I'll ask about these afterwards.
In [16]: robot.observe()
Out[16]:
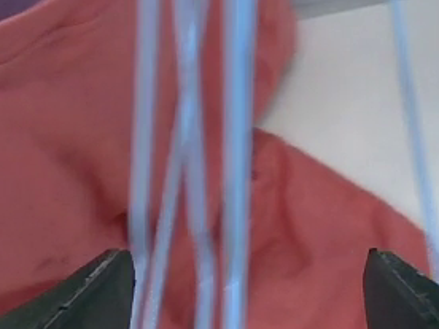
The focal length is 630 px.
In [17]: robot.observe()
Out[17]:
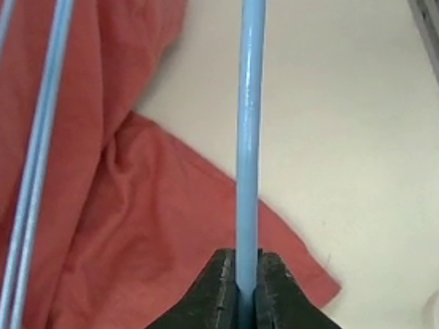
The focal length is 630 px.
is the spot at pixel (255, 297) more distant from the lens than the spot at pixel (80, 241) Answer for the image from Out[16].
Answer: yes
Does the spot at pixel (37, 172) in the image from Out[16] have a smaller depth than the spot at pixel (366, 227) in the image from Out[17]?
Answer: yes
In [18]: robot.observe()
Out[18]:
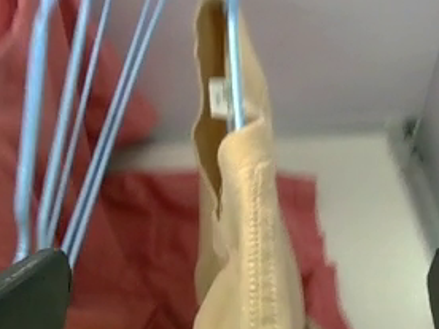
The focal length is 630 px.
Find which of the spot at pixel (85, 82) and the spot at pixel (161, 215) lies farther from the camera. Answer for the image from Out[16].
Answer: the spot at pixel (161, 215)
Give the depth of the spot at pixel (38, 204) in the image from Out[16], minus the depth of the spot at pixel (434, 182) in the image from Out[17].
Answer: -21.4 cm
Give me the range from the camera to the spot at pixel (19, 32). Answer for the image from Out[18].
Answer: 41.1 cm
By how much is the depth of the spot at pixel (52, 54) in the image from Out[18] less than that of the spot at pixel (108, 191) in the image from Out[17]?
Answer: 8.1 cm
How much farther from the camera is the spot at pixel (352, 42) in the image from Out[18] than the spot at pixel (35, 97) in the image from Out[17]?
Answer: 29.1 cm
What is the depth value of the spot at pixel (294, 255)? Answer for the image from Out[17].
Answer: 48.8 cm
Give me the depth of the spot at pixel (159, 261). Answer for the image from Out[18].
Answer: 61.9 cm
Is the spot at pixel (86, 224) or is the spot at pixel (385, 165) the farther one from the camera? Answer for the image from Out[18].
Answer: the spot at pixel (385, 165)
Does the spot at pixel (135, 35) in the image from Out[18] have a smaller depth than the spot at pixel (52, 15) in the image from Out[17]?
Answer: no
